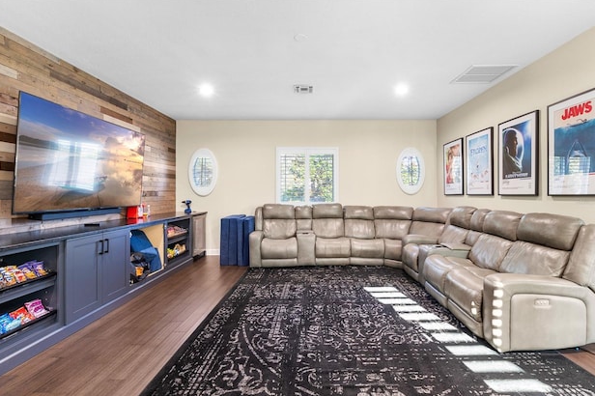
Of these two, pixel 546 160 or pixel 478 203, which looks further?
pixel 478 203

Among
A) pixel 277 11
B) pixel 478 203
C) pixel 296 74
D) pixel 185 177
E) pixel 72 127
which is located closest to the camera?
pixel 277 11

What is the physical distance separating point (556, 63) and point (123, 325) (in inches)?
201

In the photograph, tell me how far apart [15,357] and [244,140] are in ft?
14.1

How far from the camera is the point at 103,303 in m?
2.78

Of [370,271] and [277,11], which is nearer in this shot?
[277,11]

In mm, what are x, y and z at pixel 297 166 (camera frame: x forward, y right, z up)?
(5438, -5, 636)

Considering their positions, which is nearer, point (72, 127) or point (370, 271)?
point (72, 127)

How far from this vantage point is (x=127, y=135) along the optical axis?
357cm

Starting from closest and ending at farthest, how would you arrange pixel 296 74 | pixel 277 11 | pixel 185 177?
pixel 277 11
pixel 296 74
pixel 185 177

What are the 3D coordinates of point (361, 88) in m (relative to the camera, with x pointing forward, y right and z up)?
(3.76, 0.91, 1.55)

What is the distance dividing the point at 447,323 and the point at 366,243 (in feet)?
6.83

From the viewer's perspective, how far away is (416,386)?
170 centimetres

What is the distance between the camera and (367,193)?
215 inches

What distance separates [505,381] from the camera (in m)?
1.74

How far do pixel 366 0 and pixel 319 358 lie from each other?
9.05 ft

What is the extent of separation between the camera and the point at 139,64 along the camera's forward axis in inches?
121

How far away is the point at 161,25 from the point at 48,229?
2.30 meters

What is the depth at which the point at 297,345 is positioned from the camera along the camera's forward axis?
219 centimetres

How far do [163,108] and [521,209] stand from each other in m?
5.55

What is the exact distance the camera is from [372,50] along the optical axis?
109 inches

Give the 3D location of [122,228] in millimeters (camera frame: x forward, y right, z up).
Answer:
(3035, -1982, -347)

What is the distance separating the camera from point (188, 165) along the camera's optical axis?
17.8 feet
